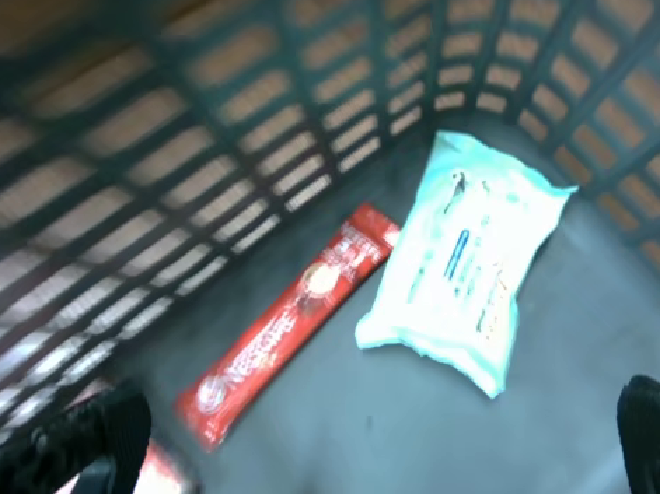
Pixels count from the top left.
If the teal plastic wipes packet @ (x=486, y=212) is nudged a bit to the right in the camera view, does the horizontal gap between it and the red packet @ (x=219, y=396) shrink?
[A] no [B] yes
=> A
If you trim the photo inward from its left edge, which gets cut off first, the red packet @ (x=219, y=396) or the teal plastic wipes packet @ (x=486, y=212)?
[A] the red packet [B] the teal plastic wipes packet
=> A
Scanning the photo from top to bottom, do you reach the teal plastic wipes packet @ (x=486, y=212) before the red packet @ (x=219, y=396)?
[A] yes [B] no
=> A
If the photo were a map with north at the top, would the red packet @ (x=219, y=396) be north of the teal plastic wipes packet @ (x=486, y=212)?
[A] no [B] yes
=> A
